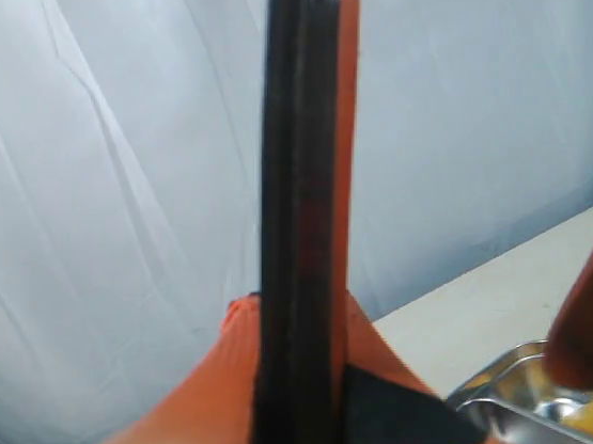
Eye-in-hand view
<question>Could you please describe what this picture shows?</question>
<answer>A blurred orange and black gripper part stands in the foreground, with a shiny metal container holding something yellow on a light surface and a pale sheet hanging behind.</answer>
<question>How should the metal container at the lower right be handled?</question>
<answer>It should be gripped gently by its rim and kept level so that its contents do not spill.</answer>
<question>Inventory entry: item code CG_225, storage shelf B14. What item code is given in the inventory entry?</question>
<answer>CG_225</answer>
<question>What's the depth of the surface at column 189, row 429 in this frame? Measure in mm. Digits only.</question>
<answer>68</answer>
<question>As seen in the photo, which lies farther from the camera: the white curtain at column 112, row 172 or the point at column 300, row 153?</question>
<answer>white curtain</answer>
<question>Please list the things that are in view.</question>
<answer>Orange and black gripper, metal container, pale sheet, light surface</answer>
